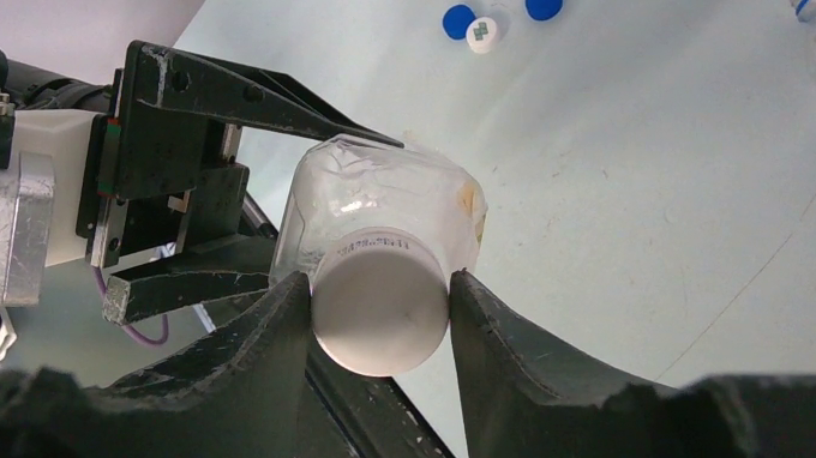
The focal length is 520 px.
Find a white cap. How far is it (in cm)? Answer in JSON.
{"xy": [378, 281], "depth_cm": 14.0}
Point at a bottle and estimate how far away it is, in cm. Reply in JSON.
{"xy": [385, 209], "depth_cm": 17.8}
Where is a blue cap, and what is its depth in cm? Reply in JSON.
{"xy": [544, 1], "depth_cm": 44.2}
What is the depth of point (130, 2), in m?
0.680
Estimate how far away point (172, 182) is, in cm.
22.5
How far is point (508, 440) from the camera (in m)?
0.077
